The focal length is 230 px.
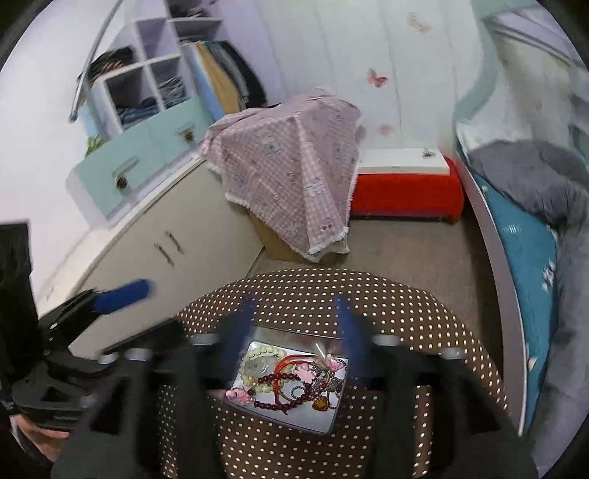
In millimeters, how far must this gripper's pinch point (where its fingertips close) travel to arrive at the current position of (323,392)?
157

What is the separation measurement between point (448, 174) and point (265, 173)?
1003mm

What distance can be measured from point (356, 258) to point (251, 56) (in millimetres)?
1459

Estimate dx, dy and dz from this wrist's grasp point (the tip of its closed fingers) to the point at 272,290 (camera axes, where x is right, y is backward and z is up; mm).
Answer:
(-33, -216, -41)

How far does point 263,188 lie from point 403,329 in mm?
913

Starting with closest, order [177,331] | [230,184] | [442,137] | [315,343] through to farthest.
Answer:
[177,331]
[315,343]
[230,184]
[442,137]

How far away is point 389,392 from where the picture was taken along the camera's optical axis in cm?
5.4

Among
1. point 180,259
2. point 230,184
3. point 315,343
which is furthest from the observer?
point 230,184

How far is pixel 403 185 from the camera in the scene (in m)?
1.164

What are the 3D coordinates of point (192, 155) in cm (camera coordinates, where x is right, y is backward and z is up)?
(-49.1, -97.3, 41.4)

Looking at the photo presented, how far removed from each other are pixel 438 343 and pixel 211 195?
1.022m

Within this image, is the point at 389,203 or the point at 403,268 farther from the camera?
the point at 389,203

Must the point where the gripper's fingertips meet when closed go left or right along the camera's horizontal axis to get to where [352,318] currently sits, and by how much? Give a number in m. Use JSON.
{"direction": "right", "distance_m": 0.027}

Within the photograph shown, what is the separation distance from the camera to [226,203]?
1.098 m

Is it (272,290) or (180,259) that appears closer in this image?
(272,290)

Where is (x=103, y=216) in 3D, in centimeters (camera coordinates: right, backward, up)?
(-70.4, -62.4, 9.0)

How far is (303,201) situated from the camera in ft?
3.190

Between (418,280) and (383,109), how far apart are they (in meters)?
1.056

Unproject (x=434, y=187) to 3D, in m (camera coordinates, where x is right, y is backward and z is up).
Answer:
(0.797, -1.088, 0.302)

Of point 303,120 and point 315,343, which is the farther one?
point 303,120

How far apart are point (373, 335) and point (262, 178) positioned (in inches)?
38.51

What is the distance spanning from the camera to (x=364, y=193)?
130.1 centimetres

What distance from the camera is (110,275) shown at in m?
0.578

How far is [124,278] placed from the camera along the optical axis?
0.631 m

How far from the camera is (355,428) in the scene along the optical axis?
0.169 metres

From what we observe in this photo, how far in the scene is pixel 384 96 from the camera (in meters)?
1.134

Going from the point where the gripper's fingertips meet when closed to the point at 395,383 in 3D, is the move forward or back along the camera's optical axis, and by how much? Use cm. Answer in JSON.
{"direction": "back", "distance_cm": 7.1}
